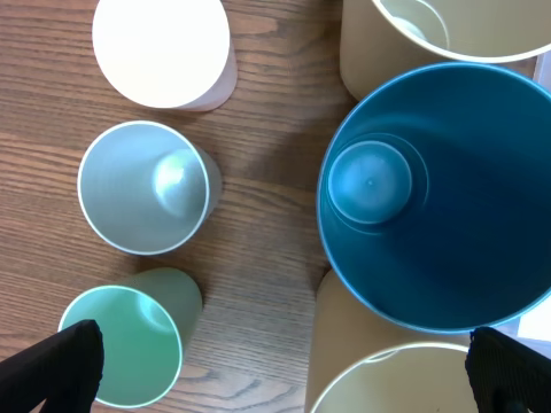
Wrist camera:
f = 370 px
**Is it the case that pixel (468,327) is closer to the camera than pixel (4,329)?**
Yes

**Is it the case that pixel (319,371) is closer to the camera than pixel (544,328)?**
Yes

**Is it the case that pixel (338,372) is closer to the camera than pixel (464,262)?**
Yes

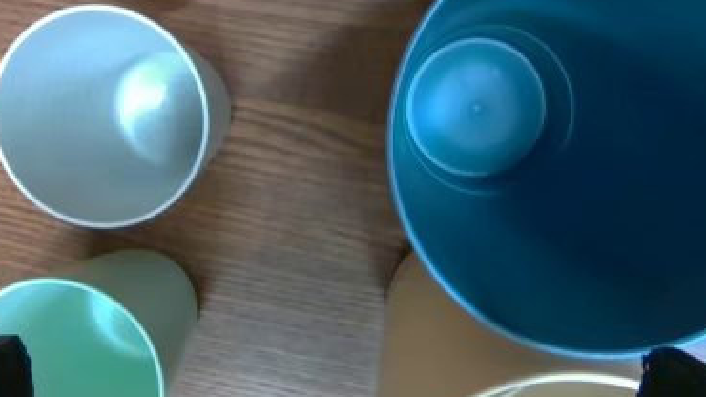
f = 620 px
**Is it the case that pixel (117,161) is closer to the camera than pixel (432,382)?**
No

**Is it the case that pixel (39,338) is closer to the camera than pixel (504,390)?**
No

